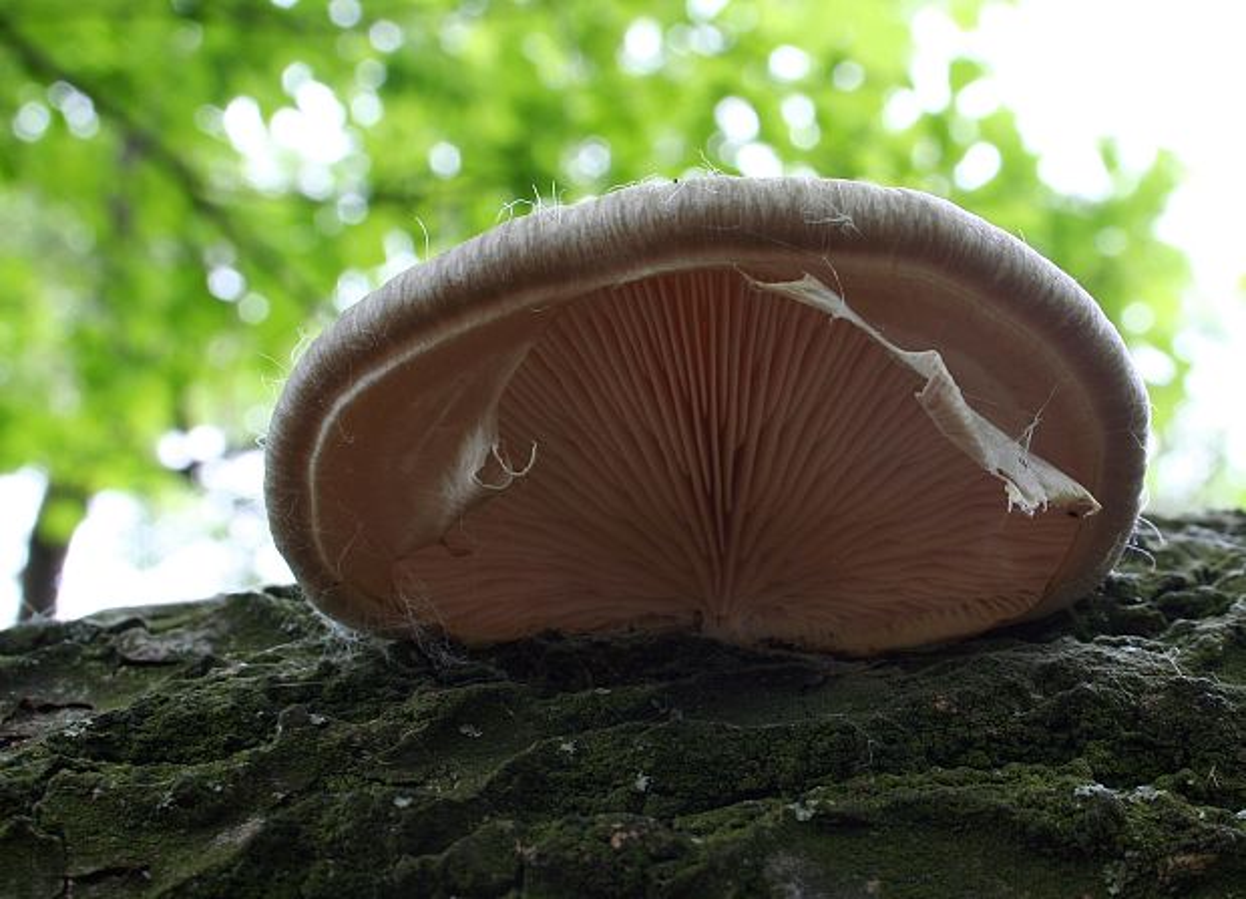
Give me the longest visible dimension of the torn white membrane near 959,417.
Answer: 3.8 cm
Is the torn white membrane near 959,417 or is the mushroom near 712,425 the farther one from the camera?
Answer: The mushroom
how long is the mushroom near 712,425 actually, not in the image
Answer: 9.2 cm
